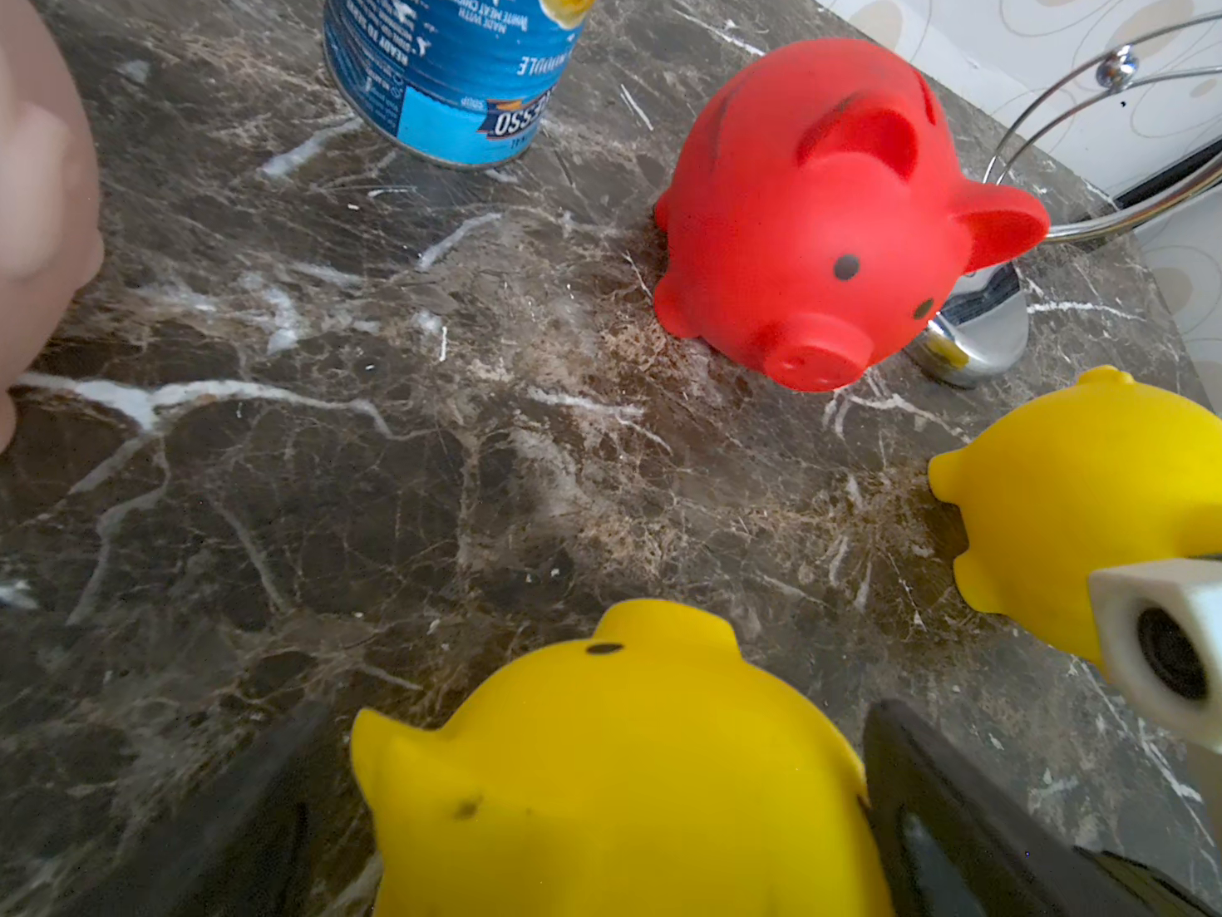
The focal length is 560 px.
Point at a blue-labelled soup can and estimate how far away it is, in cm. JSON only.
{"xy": [460, 4], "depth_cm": 16.1}
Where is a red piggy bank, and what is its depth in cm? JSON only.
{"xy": [826, 219], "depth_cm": 16.6}
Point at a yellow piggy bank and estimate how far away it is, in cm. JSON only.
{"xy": [1109, 478], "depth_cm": 21.5}
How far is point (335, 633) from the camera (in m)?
0.147
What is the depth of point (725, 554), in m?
0.213
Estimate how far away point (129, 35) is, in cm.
17.4
